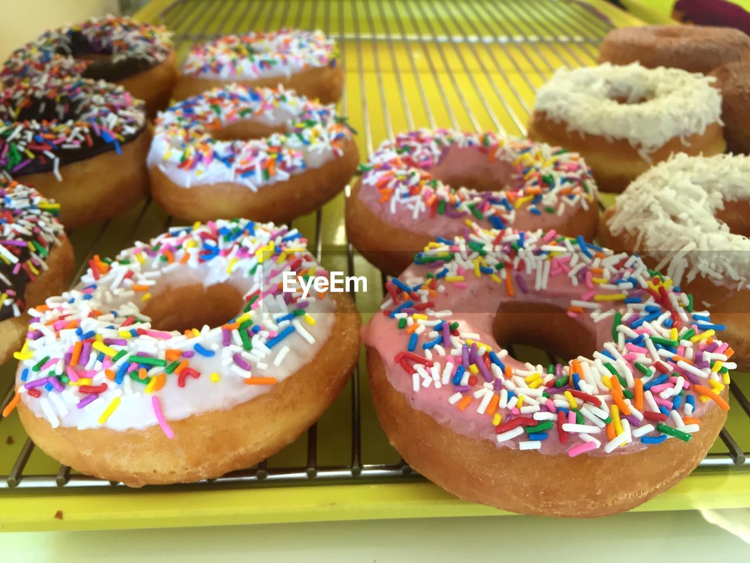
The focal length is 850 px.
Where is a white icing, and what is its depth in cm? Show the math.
Pixel: (633, 116)
Edge pixels: (537, 97), (720, 109)
Size in pixels = √((720 − 537)² + (109 − 97)²) = 183 px
True size ≈ 7.6 cm
Distance = focal length × true size / size in pixels = 850 × 7.6 / 183 = 35.3 cm
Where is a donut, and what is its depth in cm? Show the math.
Pixel: (539, 407)
Edge pixels: (362, 332), (725, 413)
Size in pixels = √((725 − 362)² + (413 − 332)²) = 372 px
True size ≈ 10.0 cm
Distance = focal length × true size / size in pixels = 850 × 10.0 / 372 = 22.8 cm
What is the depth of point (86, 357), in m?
0.232
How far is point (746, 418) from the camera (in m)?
0.263
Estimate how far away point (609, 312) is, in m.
0.247
